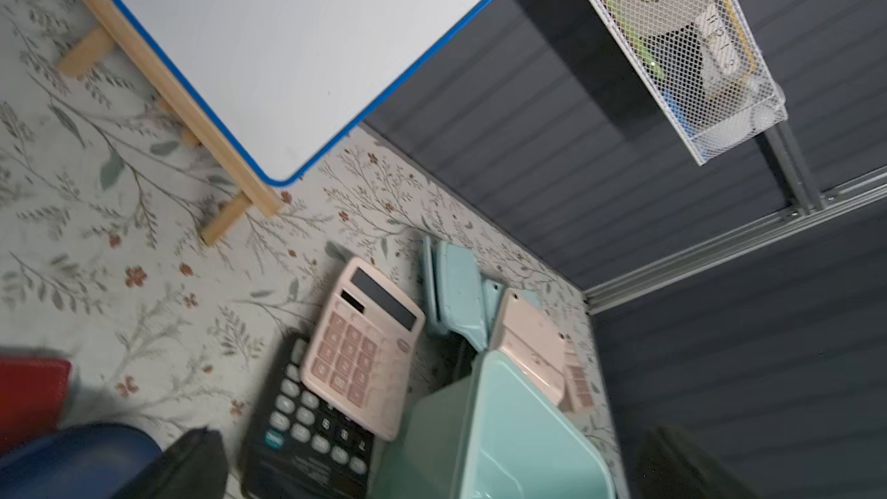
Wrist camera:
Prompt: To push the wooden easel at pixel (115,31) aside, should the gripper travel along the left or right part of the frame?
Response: Left

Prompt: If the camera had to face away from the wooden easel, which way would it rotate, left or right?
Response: Right

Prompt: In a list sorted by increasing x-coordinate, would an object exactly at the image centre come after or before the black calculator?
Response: After

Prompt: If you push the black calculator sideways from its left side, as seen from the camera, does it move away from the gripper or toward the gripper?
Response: Toward the gripper

